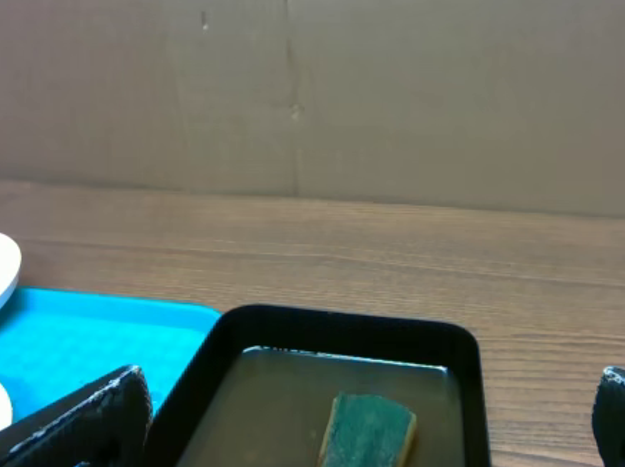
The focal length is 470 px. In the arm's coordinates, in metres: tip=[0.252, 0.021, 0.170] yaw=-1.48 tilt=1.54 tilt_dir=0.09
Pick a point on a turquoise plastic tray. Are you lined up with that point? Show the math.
Turquoise plastic tray: pixel (60, 336)
Where the gripper would land if it went straight down: below the picture
Gap right in the picture ≈ -0.246 m
Gap up in the picture ≈ 0.220 m
Picture right, in the arm's axes = (cos(yaw), sin(yaw)) = (cos(-1.48), sin(-1.48)) = (0.091, -0.996)
Picture up, in the arm's axes = (-sin(yaw), cos(yaw)) = (0.996, 0.091)
Move = gap right × picture right + gap up × picture up = -0.246 × (0.091, -0.996) + 0.220 × (0.996, 0.091) = (0.197, 0.265) m
Target = tip + move = (0.252, 0.021) + (0.197, 0.265) = (0.449, 0.286) m
Distance to move = √(0.197² + 0.265²) = 0.330 m
Lined up (within 0.02 m)? 0.330 ≥ 0.02, so no
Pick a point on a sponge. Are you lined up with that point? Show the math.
Sponge: pixel (368, 437)
Where the gripper would land if it went straight down: below the picture
Gap right in the picture ≈ 0.003 m
Gap up in the picture ≈ 0.108 m
Picture right, in the arm's axes = (cos(yaw), sin(yaw)) = (cos(-1.48), sin(-1.48)) = (0.091, -0.996)
Picture up, in the arm's axes = (-sin(yaw), cos(yaw)) = (0.996, 0.091)
Move = gap right × picture right + gap up × picture up = 0.003 × (0.091, -0.996) + 0.108 × (0.996, 0.091) = (0.108, 0.007) m
Target = tip + move = (0.252, 0.021) + (0.108, 0.007) = (0.360, 0.028) m
Distance to move = √(0.108² + 0.007²) = 0.108 m
Lined up (within 0.02 m)? 0.108 ≥ 0.02, so no
